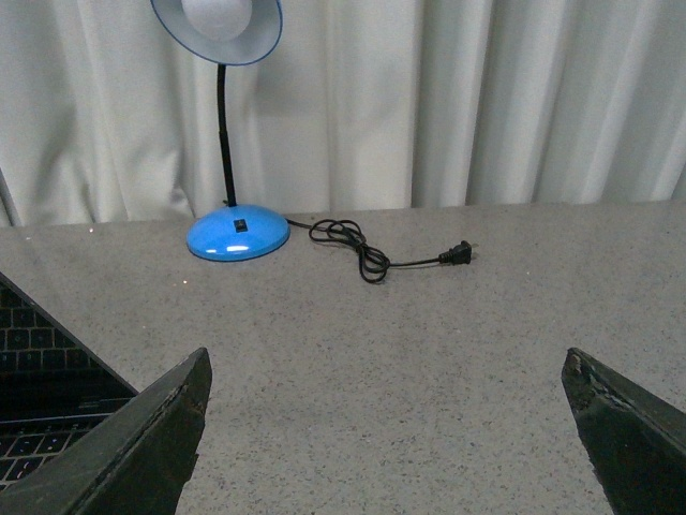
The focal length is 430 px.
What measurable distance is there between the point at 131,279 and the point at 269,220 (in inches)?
7.47

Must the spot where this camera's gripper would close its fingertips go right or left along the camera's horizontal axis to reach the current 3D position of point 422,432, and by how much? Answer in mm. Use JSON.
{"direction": "right", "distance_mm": 52}

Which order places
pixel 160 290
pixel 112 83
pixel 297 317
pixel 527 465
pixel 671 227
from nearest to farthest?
pixel 527 465 → pixel 297 317 → pixel 160 290 → pixel 112 83 → pixel 671 227

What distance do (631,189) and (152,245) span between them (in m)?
0.76

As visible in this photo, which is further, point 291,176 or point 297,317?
point 291,176

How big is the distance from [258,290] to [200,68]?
310 mm

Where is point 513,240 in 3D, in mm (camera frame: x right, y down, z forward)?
(233, -29, 582)

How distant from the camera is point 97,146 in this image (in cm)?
62.4

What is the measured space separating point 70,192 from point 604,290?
744 millimetres

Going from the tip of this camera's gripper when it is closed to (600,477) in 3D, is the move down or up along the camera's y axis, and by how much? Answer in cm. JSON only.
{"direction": "down", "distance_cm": 2.1}

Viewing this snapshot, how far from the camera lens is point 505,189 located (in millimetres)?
698

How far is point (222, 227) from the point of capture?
562 millimetres

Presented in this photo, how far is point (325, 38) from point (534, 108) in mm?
320

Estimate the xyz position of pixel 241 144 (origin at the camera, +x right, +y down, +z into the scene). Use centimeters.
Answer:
(-14.5, -16.8, 60.5)

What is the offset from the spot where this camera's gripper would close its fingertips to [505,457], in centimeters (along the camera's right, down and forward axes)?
(10.7, 11.6, 19.9)

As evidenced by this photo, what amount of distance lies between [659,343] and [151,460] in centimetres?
47.1

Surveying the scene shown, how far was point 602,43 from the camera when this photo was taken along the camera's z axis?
59.9 cm

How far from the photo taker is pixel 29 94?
22.17 inches

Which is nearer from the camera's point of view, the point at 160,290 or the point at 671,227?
the point at 160,290

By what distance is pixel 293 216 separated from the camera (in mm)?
661

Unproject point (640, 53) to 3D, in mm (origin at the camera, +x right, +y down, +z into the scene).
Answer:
(411, -290, 585)

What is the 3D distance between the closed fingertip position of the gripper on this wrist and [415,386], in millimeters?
277

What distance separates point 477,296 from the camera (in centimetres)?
47.1

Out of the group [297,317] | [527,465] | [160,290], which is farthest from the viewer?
[160,290]

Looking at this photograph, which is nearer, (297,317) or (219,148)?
(297,317)

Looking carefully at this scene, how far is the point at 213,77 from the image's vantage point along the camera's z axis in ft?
1.83

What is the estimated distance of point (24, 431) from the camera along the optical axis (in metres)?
0.32
